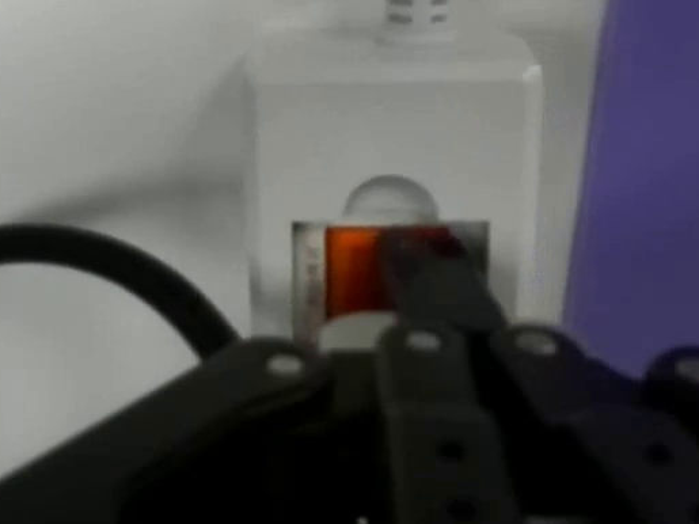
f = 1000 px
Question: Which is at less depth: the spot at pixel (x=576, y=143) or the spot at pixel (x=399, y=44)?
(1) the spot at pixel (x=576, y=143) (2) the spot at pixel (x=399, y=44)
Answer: (2)

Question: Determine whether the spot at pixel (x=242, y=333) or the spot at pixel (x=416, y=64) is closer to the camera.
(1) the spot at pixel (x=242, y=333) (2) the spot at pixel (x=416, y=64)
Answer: (2)

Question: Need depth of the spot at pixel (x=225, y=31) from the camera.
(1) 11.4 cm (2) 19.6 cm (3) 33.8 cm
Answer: (2)

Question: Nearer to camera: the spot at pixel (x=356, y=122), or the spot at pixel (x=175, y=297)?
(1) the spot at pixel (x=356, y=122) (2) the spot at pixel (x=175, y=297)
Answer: (1)

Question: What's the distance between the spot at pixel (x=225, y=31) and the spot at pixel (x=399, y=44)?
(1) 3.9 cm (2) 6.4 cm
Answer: (1)

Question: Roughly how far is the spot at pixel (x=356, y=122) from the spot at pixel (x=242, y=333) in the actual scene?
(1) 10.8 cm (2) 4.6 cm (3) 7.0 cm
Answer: (3)

